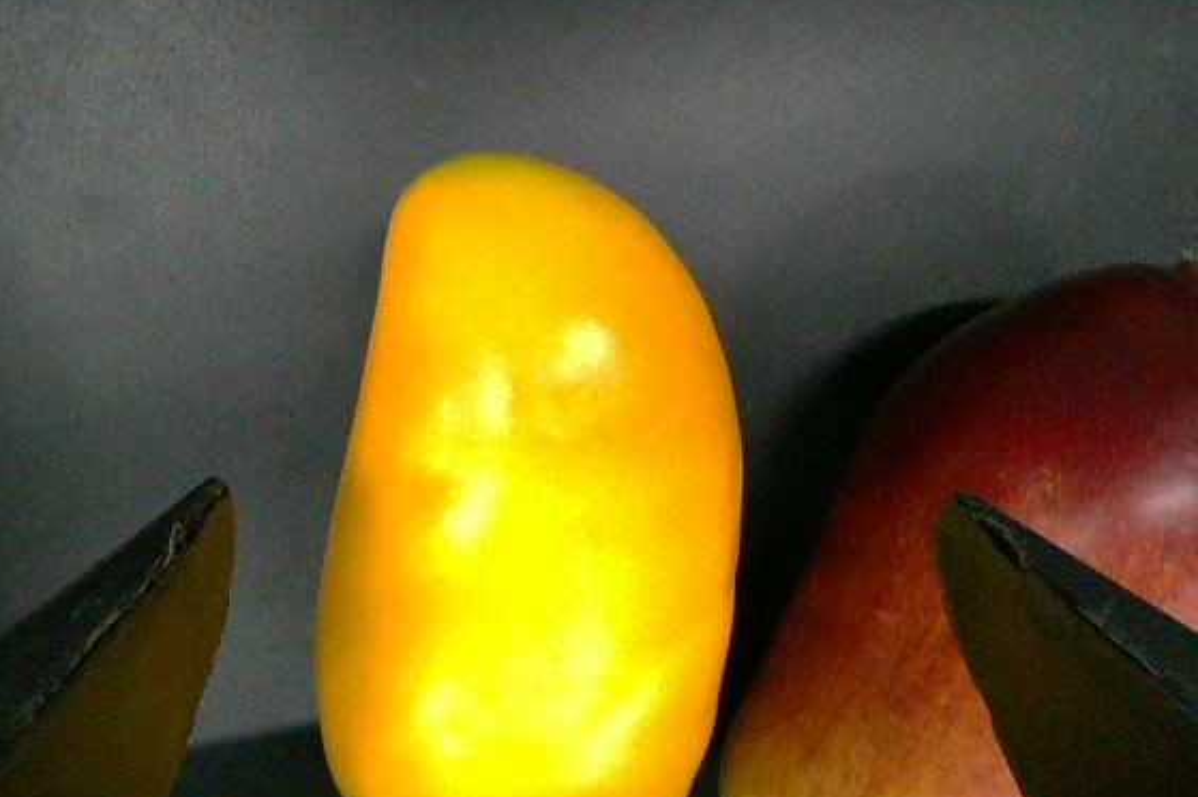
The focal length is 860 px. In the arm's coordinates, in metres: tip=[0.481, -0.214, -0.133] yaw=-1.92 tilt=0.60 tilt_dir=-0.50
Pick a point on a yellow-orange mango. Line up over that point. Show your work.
Yellow-orange mango: at (526, 508)
Spot straight below the gripper: (572, 510)
Offset right in the picture ≈ -0.005 m
Offset up in the picture ≈ 0.000 m
Picture right, in the arm's axes = (cos(yaw), sin(yaw)) = (cos(-1.92), sin(-1.92)) = (-0.342, -0.940)
Picture up, in the arm's axes = (-sin(yaw), cos(yaw)) = (0.940, -0.342)
Move = offset right * picture right + offset up * picture up = -0.005 * (-0.342, -0.940) + 0.000 * (0.940, -0.342) = (0.002, 0.005) m
Goal = tip + move = (0.481, -0.214) + (0.002, 0.005) = (0.483, -0.209) m
Length of the move = sqrt(0.002^2 + 0.005^2) = 0.005 m
Lined up to begin with (within 0.02 m)? 0.005 < 0.02, so yes
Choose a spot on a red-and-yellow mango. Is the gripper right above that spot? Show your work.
Red-and-yellow mango: at (877, 615)
Spot straight below the gripper: (572, 510)
Offset right in the picture ≈ 0.049 m
Offset up in the picture ≈ -0.018 m
Picture right, in the arm's axes = (cos(yaw), sin(yaw)) = (cos(-1.92), sin(-1.92)) = (-0.342, -0.940)
Picture up, in the arm's axes = (-sin(yaw), cos(yaw)) = (0.940, -0.342)
Move = offset right * picture right + offset up * picture up = 0.049 * (-0.342, -0.940) + (-0.018) * (0.940, -0.342) = (-0.034, -0.040) m
Goal = tip + move = (0.481, -0.214) + (-0.034, -0.040) = (0.447, -0.254) m
Length of the move = sqrt((-0.034)^2 + (-0.040)^2) = 0.052 m
Lined up (within 0.02 m)? 0.052 >= 0.02, so no
